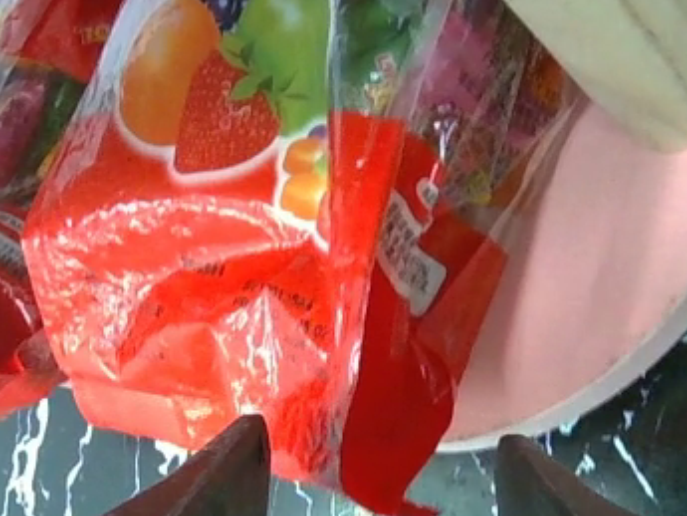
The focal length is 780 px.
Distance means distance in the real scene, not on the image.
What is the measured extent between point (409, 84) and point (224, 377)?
0.253 ft

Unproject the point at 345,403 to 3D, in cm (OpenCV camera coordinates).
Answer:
(0.0, 2.8, 14.8)

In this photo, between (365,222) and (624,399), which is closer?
(365,222)

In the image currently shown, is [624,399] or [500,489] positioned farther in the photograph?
[624,399]

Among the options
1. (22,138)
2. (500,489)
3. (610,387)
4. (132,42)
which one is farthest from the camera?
(22,138)

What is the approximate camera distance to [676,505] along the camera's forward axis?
0.180 metres

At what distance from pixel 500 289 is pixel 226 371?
70mm

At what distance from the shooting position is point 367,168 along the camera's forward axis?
14.8cm

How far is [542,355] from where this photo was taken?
7.20 inches

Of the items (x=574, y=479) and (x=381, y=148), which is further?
(x=381, y=148)

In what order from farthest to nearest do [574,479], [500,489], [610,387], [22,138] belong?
1. [22,138]
2. [610,387]
3. [500,489]
4. [574,479]

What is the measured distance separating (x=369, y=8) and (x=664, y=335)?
0.311 ft

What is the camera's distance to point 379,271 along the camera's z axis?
14.9 centimetres

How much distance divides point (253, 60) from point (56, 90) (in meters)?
0.100

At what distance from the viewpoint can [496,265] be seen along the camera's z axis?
0.625 feet

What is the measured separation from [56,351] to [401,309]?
113mm

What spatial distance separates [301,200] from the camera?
0.535 ft

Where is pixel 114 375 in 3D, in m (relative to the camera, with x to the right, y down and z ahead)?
(-0.061, 0.032, 0.209)

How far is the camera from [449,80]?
157 millimetres

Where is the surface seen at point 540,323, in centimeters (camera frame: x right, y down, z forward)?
(4.7, 1.6, 18.5)

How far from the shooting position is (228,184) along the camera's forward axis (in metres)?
0.173

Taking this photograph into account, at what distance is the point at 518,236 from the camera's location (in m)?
0.194
